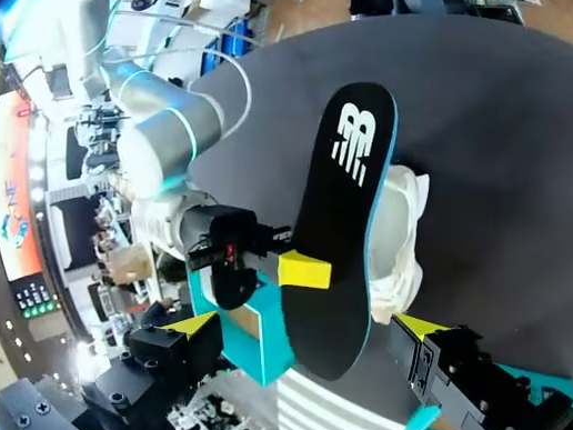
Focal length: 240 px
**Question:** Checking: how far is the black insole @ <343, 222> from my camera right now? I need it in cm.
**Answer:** Close to 16 centimeters.

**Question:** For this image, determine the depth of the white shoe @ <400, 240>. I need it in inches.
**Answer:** Looks like 12 inches.

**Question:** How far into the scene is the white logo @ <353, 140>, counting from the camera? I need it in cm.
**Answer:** Estimated at 15 centimeters.

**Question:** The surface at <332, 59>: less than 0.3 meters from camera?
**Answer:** No

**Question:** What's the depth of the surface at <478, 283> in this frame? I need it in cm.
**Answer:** Around 29 centimeters.

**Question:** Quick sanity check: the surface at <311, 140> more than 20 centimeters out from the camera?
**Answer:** Yes

